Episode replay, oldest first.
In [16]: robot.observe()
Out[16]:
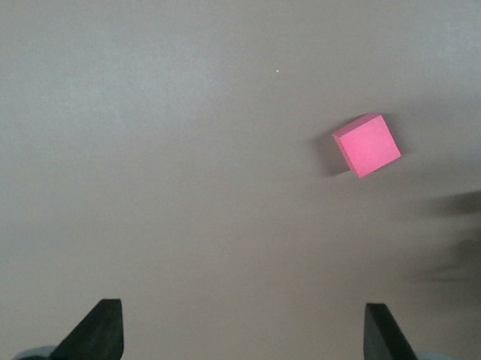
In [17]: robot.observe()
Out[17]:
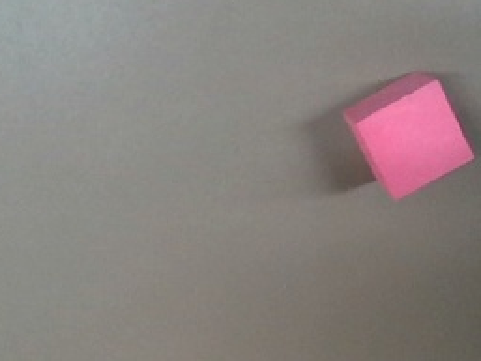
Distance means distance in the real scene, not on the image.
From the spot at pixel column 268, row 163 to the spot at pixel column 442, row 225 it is 14.0 cm.
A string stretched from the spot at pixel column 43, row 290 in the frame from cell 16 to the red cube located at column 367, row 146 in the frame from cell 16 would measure 52.4 cm.
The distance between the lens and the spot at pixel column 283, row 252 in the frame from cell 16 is 60.3 cm.
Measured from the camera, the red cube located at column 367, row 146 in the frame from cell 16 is 50.8 cm away.
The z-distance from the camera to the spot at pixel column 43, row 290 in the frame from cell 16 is 64.8 cm.
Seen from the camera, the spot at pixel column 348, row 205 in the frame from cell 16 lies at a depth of 58.1 cm.
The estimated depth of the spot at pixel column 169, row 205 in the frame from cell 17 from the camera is 54.0 cm.
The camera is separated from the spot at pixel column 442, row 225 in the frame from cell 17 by 54.3 cm.
